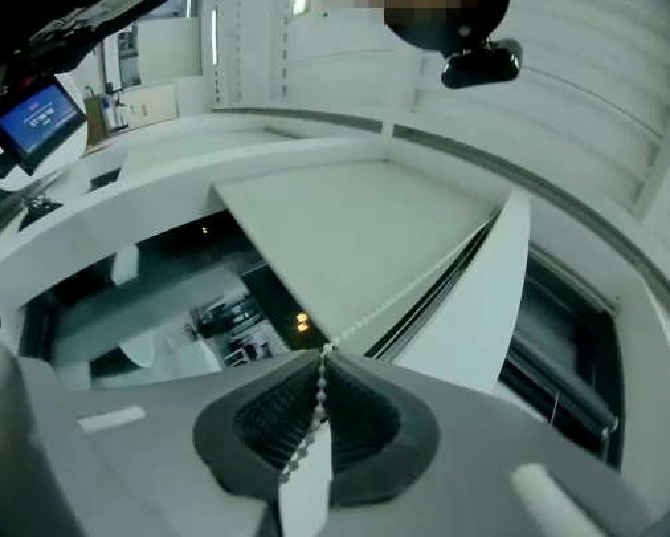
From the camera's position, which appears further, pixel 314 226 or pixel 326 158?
pixel 326 158

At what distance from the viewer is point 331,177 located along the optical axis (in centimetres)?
82.0

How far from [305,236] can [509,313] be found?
1.450 feet

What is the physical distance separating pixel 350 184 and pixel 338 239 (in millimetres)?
388

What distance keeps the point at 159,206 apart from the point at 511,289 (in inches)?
36.28

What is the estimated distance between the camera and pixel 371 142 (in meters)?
1.02

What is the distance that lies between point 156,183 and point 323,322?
67.1 centimetres

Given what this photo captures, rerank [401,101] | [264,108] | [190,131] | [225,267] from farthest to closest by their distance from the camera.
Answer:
[264,108] > [190,131] > [401,101] > [225,267]

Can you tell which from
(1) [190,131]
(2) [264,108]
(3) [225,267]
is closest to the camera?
(3) [225,267]

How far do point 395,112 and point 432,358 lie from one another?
4.766ft

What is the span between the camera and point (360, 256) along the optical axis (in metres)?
0.47

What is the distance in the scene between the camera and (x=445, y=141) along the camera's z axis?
1.05 m

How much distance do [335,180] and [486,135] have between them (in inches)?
34.54

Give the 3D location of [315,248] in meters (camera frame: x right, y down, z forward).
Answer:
(-0.046, -0.047, 0.474)

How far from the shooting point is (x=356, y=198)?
2.291 ft

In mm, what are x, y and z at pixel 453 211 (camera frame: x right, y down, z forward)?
(477, -223, 719)

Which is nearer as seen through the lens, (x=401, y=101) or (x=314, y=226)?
(x=314, y=226)

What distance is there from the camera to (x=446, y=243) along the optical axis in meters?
0.55

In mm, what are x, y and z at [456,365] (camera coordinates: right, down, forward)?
(115, 93, 167)

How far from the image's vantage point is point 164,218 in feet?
1.80

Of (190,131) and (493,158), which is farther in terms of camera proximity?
(190,131)

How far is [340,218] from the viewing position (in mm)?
584

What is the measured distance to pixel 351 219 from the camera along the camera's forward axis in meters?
0.59
